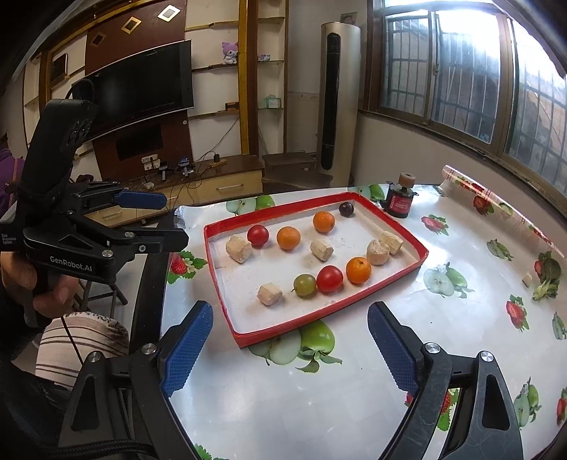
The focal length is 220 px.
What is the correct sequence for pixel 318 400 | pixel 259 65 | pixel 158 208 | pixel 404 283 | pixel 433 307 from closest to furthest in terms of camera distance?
pixel 318 400, pixel 158 208, pixel 433 307, pixel 404 283, pixel 259 65

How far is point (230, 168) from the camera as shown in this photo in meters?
1.762

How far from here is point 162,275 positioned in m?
0.268

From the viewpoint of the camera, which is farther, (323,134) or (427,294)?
(323,134)

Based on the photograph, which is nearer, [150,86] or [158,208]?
[158,208]

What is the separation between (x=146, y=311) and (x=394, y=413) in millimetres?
308

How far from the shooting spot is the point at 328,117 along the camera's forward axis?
168.4 cm

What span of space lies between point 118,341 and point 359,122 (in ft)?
7.829

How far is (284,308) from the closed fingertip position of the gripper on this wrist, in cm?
12.5

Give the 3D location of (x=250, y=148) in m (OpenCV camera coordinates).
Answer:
(-0.377, -0.932, 1.976)

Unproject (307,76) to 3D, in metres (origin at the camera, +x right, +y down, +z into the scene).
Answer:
(0.185, -1.675, 1.703)

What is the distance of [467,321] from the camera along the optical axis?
215 mm

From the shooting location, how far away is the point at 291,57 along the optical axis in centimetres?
153.0

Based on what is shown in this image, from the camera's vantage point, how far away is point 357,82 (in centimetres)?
148.3

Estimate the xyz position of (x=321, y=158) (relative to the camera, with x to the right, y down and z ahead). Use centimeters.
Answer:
(30.9, -81.6, 195.8)

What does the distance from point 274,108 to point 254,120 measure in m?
0.228

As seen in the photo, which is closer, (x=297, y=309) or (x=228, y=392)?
(x=228, y=392)

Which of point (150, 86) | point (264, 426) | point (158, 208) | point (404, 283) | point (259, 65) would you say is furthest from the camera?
point (259, 65)

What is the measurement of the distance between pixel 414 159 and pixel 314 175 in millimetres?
850

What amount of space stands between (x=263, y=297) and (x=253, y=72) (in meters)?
2.008

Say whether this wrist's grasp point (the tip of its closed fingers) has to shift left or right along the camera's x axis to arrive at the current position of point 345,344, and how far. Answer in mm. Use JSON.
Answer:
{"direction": "right", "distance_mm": 60}

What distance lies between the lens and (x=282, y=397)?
16.8 centimetres

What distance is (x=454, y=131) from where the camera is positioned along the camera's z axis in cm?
105.7

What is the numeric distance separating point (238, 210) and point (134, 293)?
50.16 inches

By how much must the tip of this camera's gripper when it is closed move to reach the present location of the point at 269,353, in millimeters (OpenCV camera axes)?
(-21, 77, 76)

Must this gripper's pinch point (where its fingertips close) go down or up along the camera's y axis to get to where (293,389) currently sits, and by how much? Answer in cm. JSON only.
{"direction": "down", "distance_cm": 10.3}

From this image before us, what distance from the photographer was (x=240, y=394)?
169mm
